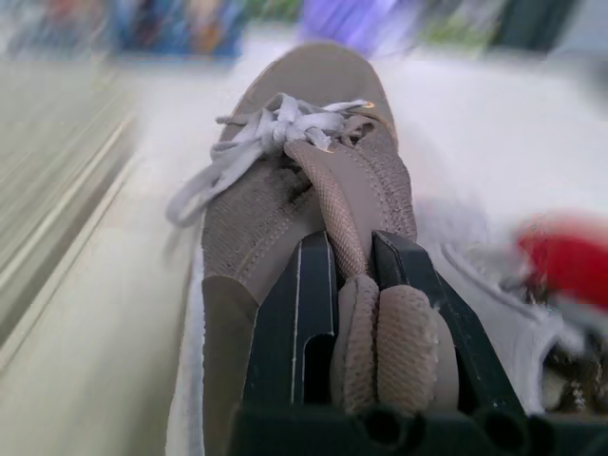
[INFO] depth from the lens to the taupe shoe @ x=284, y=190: 118 mm
